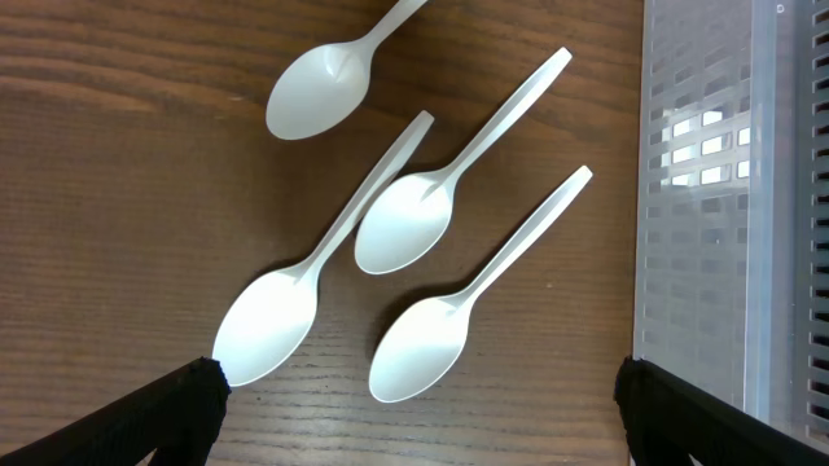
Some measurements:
Does aligning the hand with the thin white utensil handle at pixel x=536, y=224 involve moving right?
[1] Yes
[2] No
Answer:
1
what's the forward distance to the spoon at pixel x=407, y=219 from the fingertips along the tool axis
[1] 12.3 centimetres
[2] 8.7 centimetres
[3] 17.4 centimetres
Answer:
1
What left-right shift would put the TCP in line with the spoon at pixel x=407, y=219?
Answer:
0.5 centimetres to the left
Need depth of the thin white utensil handle at pixel x=536, y=224 from the camera.
[1] 11.6 centimetres
[2] 23.2 centimetres
Answer:
2
